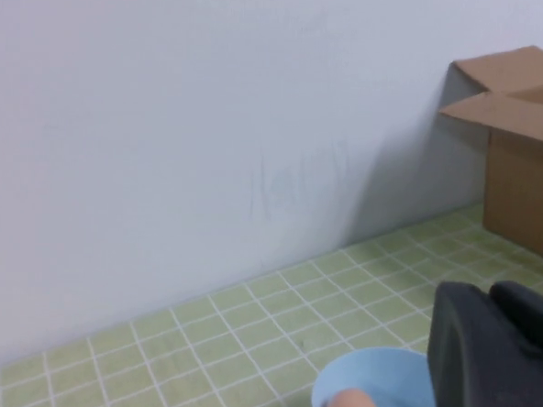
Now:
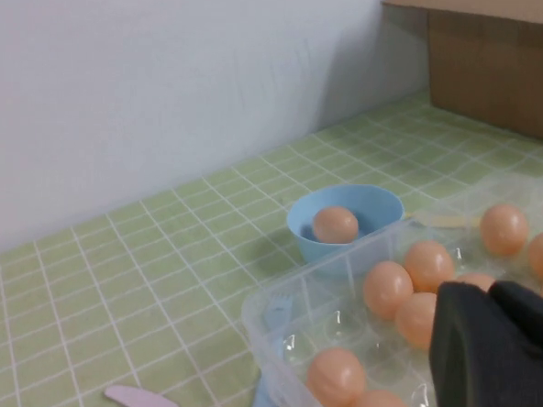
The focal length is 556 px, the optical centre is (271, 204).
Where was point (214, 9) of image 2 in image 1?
[241, 109]
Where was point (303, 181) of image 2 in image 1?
[330, 319]
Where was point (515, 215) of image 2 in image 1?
out of view
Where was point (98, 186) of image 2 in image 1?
[82, 304]
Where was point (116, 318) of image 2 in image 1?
out of view
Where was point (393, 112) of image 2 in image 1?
[438, 230]
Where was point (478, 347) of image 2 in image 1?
on the gripper
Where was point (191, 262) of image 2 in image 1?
out of view
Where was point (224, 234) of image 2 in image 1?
[228, 390]
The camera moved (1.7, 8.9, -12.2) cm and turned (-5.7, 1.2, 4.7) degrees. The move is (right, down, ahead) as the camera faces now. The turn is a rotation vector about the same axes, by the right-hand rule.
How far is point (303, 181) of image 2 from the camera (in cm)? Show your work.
Same point in image 1: (330, 319)
Lens distortion: small
Without the rotation = (330, 319) rotated by (5.7, -1.2, -4.7) degrees = (324, 258)
Shift in y = 258 - 181 = 77 px
Pixels from centre = 258 - 204 = 54 px
Depth = (focal length * move down - pixels from centre * move ahead) / shift = (556 * 8.9 - 54 * (-12.2)) / 77 = (4948.4 - (-658.8)) / 77 = 5607.2 / 77 = 72.8 cm
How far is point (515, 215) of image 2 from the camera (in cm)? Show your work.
Same point in image 1: out of view, so can't triangulate
Depth by eye: about 51.7 cm
